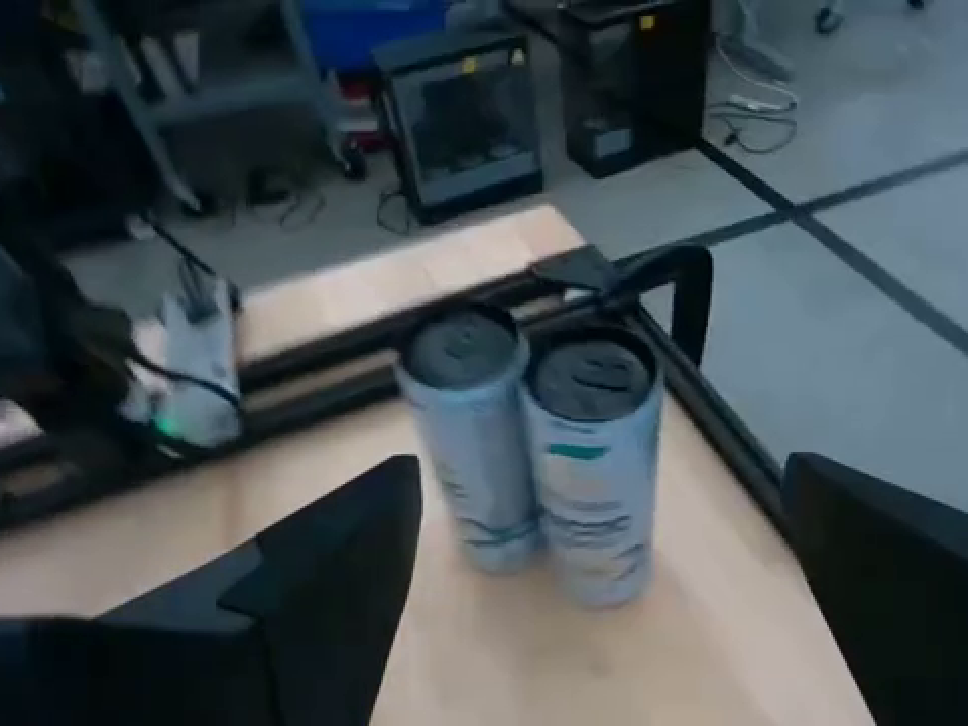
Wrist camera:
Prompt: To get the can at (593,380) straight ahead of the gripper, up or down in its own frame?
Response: down

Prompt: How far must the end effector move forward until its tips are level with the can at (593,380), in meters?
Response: ~0.143 m

